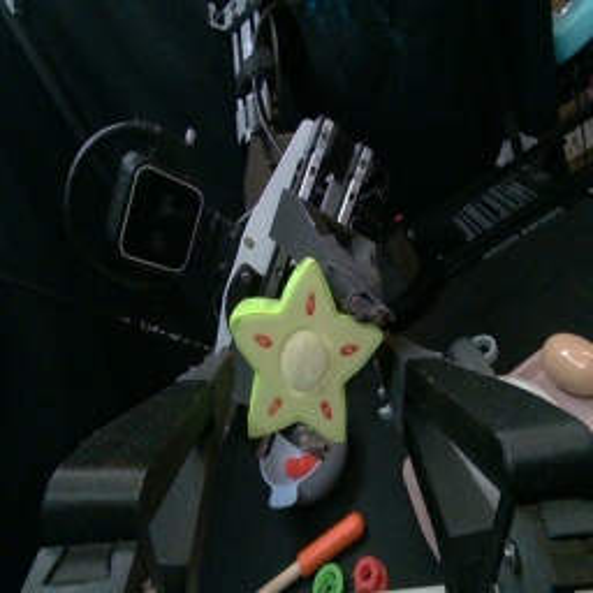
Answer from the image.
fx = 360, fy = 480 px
Prompt: How far into the scene is the spot at column 135, row 538, counting from the camera?
Response: 6.9 cm

Prompt: What's the camera's distance to the spot at column 114, row 517?
Response: 6.8 cm

Prompt: Find the distance between the spot at column 75, row 536 and the camera.
Response: 6.8 cm

